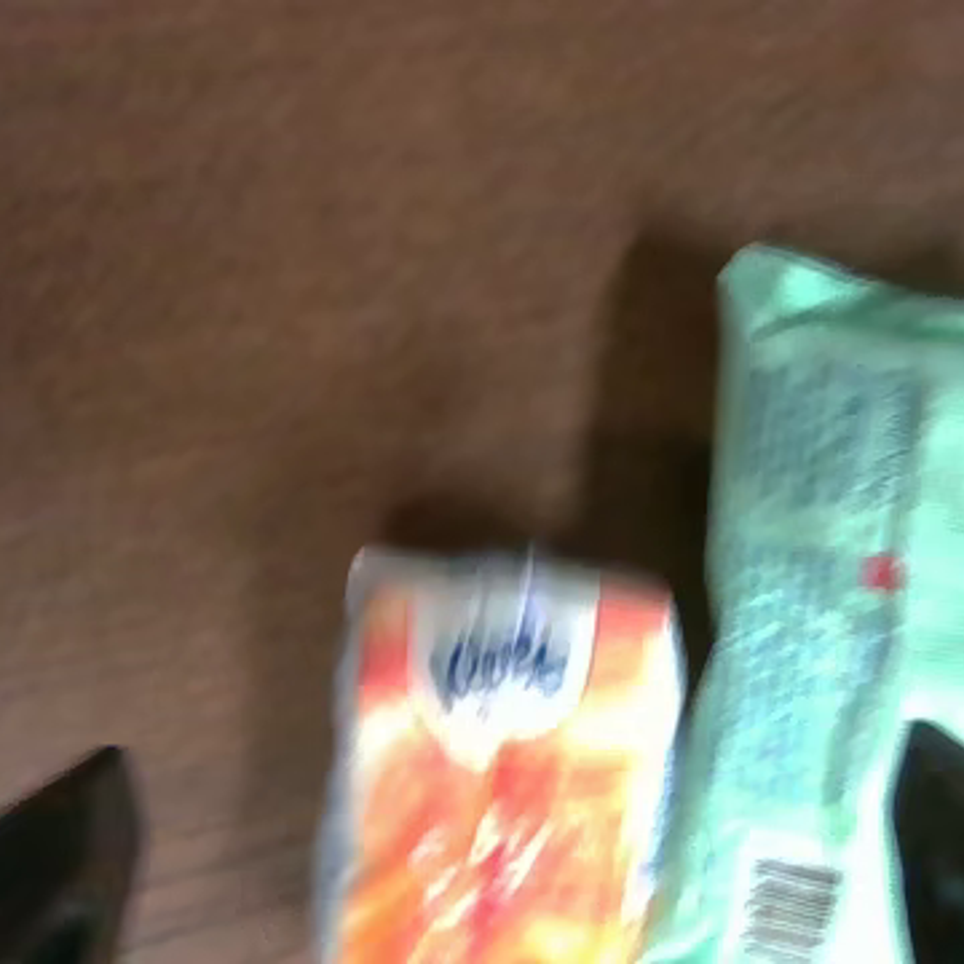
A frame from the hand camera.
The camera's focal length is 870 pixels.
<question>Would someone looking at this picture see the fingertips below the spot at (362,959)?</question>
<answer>No</answer>
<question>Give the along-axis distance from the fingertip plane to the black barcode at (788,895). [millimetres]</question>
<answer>Approx. 22 millimetres</answer>
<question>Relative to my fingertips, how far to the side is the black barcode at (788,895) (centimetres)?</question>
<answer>4.7 centimetres right</answer>
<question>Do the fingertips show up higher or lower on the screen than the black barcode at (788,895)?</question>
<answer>Higher</answer>
